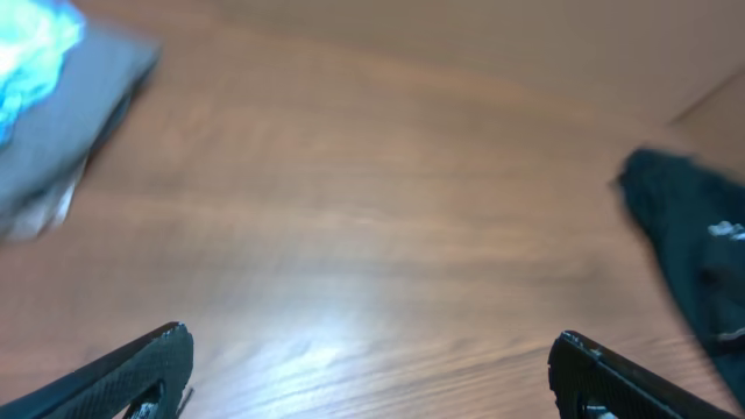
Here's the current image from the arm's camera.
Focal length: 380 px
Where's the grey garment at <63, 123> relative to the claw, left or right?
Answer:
left
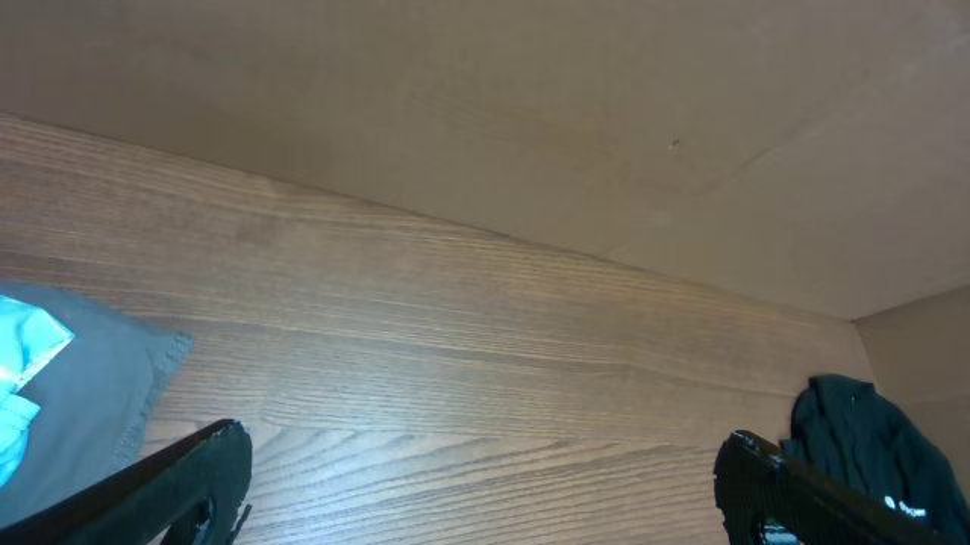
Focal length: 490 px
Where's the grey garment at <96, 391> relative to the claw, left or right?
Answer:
left
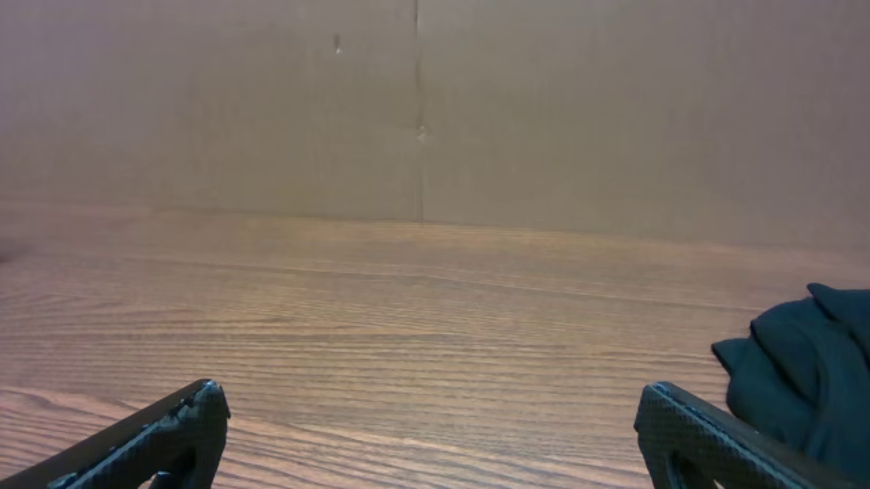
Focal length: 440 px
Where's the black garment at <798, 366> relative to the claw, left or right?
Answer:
right
